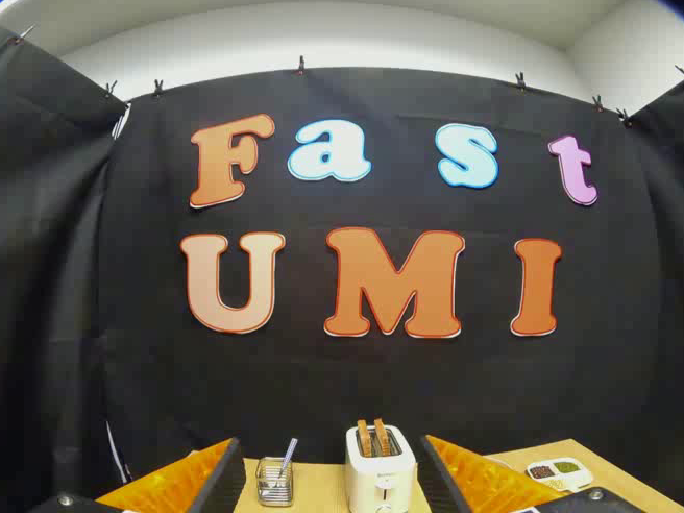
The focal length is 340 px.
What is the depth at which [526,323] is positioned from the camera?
79.0 centimetres

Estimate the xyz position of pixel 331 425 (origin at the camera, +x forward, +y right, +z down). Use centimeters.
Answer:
(74.0, -2.5, 47.2)

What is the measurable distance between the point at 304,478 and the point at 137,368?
1.844 ft

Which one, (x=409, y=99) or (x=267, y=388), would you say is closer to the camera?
(x=267, y=388)

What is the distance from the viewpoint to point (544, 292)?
80.8 cm

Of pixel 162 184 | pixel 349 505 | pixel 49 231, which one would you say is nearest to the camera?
pixel 349 505

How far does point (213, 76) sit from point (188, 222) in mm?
639

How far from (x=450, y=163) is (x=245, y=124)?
593 millimetres

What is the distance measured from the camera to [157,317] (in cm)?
80.2

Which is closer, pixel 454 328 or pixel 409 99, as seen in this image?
pixel 454 328

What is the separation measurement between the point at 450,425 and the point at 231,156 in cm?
101.2

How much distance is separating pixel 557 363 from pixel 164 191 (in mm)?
1237

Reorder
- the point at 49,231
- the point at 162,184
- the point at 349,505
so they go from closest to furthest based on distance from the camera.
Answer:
the point at 349,505
the point at 49,231
the point at 162,184

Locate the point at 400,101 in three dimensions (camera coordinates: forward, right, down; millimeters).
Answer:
(928, 177, -543)

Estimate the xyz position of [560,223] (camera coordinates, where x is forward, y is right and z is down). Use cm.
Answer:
(85.1, 63.4, -13.3)

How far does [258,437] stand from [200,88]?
4.058 feet

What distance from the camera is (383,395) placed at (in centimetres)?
75.4

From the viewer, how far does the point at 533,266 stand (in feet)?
2.695

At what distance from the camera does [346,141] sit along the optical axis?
89.5 centimetres

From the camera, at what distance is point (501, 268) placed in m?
0.818

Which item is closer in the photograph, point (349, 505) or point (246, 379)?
point (349, 505)

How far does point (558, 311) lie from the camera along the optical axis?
2.621 feet

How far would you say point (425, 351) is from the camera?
2.543 ft
